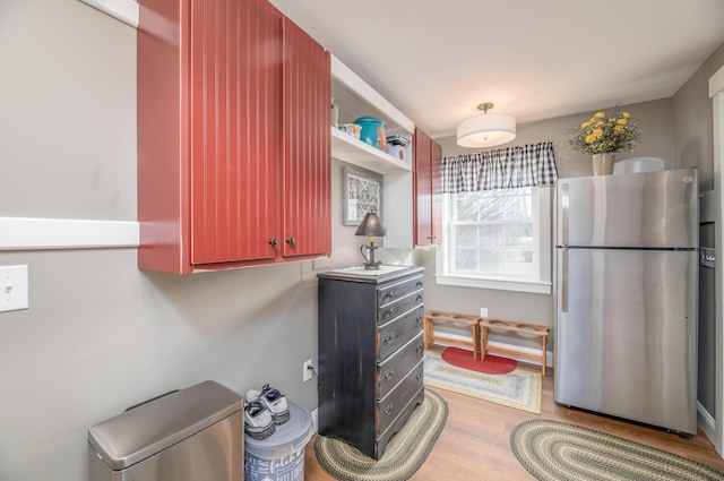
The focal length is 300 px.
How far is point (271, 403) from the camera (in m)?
1.526
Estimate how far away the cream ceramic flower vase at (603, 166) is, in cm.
230.1
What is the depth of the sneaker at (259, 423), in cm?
139.5
